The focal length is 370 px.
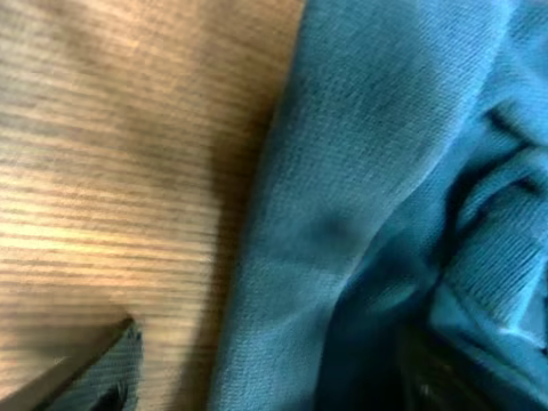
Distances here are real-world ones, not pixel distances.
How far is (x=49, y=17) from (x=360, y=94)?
0.06 metres

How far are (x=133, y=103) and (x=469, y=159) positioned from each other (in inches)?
3.50

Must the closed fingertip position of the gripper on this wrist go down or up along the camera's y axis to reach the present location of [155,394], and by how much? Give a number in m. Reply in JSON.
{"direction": "down", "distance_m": 0.023}

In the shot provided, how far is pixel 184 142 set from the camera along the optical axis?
8.6cm

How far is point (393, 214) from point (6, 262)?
93mm

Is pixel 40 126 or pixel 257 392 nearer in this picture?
pixel 40 126

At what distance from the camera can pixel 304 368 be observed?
0.345 ft

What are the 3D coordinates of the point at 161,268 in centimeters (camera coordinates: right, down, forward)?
(-2.9, 1.6, 9.6)

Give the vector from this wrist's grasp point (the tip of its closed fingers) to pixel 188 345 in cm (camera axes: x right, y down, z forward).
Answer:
(-2.4, 0.7, 1.3)

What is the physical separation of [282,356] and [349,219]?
4.2 cm

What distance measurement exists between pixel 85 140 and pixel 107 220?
1.9cm

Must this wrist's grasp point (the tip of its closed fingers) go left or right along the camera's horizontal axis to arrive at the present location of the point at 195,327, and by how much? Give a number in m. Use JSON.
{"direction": "left", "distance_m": 0.022}

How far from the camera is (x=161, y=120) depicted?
3.24 inches

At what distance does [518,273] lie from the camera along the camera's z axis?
97 millimetres

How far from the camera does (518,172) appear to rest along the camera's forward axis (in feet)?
0.33

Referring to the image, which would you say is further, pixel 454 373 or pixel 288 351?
pixel 288 351

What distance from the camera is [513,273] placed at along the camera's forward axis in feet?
0.32

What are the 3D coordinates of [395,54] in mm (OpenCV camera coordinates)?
(25, -31, 76)

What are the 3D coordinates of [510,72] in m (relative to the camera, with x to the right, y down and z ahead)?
(0.060, -0.034, 0.093)

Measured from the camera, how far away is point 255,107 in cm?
9.0

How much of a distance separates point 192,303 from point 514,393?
7.6 cm

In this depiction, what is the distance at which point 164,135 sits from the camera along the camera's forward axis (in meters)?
0.08

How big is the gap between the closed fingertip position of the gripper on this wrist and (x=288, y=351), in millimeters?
8

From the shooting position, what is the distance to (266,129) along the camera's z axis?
3.65 inches

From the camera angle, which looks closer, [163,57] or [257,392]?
[163,57]
